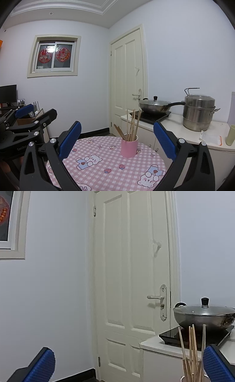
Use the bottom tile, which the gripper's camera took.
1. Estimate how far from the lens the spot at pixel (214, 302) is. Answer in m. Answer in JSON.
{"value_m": 1.020}
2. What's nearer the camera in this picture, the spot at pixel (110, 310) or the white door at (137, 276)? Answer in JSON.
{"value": "white door at (137, 276)"}
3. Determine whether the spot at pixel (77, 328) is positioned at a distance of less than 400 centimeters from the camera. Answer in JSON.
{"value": true}
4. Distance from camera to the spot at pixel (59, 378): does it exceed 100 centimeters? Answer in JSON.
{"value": true}
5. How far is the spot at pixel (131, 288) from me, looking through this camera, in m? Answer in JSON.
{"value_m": 1.495}
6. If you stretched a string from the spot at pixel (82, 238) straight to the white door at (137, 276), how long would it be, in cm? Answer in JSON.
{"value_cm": 75.3}
